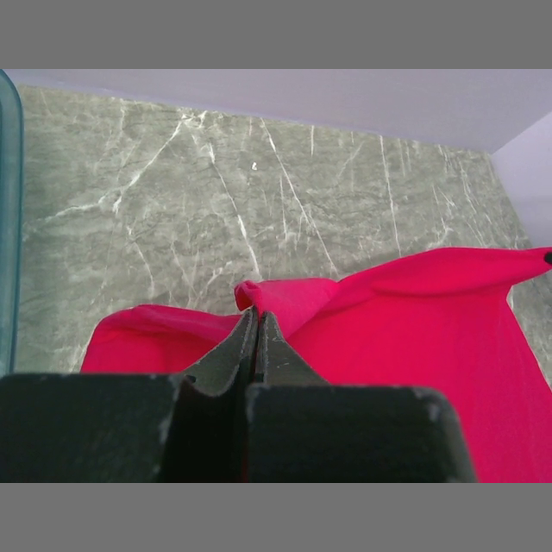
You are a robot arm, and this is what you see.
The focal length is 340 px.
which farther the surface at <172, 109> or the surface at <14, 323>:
surface at <172, 109>
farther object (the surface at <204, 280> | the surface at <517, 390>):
surface at <517, 390>
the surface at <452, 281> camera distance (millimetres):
503
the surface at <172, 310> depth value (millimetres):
331
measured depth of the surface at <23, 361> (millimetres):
283
